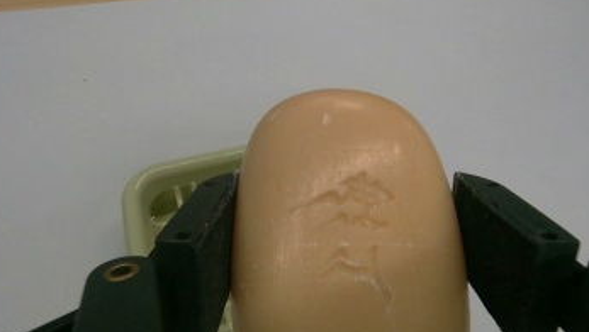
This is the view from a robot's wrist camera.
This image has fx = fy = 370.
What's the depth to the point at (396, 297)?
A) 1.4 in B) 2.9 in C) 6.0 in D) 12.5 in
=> B)
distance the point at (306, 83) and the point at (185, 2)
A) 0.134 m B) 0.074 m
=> A)
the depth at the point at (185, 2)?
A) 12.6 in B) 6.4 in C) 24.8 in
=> A)
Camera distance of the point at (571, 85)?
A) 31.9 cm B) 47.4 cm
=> A)
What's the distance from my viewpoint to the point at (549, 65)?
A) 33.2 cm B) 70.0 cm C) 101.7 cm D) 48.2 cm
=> A)
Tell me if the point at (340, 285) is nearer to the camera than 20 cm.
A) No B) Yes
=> B)
